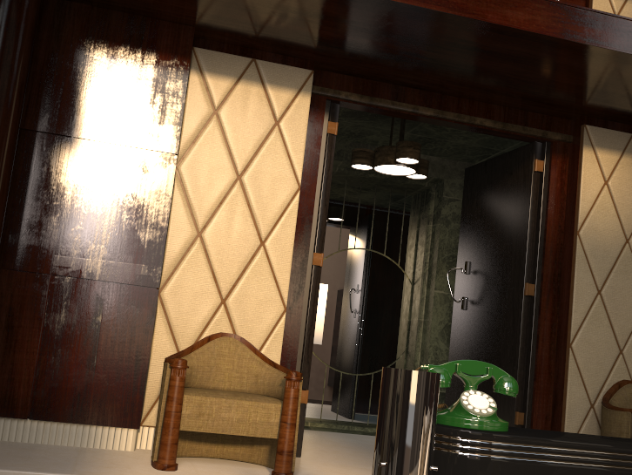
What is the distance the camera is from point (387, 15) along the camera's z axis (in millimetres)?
3248

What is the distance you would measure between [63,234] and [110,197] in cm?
26

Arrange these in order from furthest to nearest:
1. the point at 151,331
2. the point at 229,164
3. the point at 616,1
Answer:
1. the point at 616,1
2. the point at 229,164
3. the point at 151,331

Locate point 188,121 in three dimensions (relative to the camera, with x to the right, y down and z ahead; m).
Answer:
(-0.59, -0.54, 3.60)

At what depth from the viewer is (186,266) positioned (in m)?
3.52

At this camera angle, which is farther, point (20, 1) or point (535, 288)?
point (535, 288)

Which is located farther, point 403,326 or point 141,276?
point 403,326

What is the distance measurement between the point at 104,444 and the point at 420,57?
7.38 feet

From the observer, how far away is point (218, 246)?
11.7 feet

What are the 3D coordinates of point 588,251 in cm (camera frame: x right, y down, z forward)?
(142, 7, 405)

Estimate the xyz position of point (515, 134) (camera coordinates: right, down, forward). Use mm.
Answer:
(1074, -552, 4177)

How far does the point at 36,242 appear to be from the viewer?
329 cm

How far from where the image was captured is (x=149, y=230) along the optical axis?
3405 millimetres

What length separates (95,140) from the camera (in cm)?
340

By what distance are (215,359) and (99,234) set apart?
29.1 inches

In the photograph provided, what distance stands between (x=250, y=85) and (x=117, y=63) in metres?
0.63

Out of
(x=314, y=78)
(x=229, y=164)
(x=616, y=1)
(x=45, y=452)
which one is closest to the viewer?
(x=45, y=452)

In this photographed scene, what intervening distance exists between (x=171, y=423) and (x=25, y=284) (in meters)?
0.91

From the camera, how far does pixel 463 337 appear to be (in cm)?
465

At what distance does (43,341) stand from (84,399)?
0.30 meters

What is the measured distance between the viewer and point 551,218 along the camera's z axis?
417cm

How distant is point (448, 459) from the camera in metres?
1.41
